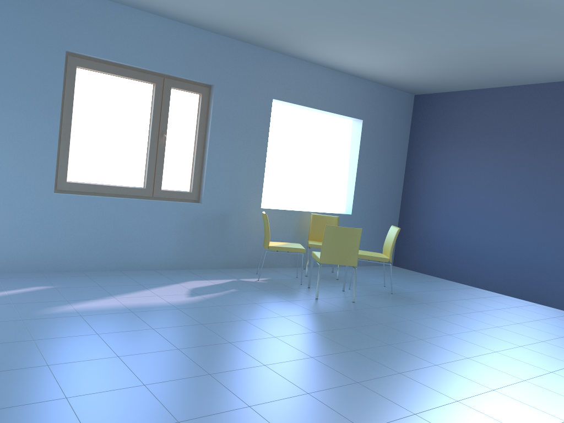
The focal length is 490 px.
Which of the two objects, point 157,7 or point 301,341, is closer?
point 301,341

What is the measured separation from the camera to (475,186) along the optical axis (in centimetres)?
621

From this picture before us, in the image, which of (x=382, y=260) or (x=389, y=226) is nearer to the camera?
(x=382, y=260)

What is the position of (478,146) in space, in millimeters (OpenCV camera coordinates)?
(2491, -821, 6198)

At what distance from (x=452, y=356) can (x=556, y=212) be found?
2969mm

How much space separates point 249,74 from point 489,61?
2516mm

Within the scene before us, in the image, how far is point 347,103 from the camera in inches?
248

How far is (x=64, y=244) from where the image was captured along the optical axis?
14.6 feet

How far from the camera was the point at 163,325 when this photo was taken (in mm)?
3276

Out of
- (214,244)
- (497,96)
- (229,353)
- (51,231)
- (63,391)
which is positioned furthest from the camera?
(497,96)

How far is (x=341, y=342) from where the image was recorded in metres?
3.33

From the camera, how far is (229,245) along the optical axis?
5486mm

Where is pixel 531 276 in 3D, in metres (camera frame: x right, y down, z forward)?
(2.85, 0.74, 5.58)

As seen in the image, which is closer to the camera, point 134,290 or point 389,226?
point 134,290

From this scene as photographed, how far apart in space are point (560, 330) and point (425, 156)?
3.10 m

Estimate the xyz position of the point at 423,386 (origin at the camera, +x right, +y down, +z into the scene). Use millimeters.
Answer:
(789, 976, 2716)

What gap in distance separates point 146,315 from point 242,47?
3.16 metres

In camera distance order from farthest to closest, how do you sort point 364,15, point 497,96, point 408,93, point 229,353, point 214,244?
point 408,93 > point 497,96 > point 214,244 > point 364,15 > point 229,353

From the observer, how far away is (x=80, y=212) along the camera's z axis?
4500 mm

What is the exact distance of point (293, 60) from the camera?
572 cm

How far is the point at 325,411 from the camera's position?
2.28 m

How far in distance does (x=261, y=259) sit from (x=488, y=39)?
309cm

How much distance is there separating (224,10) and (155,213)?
2.05m
